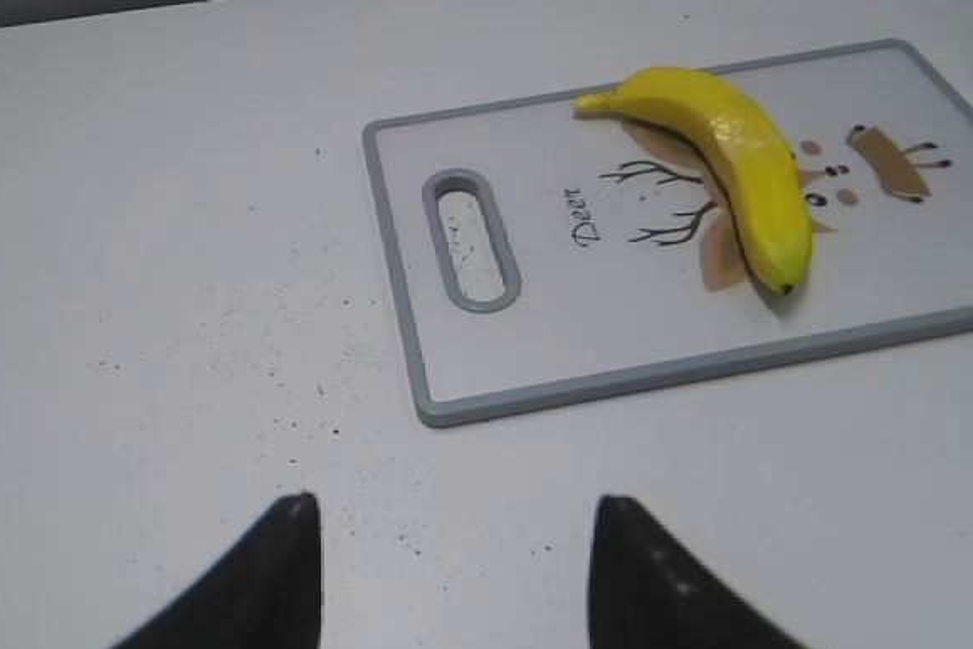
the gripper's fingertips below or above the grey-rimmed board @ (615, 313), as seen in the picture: Below.
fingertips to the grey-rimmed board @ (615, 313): 12 in.
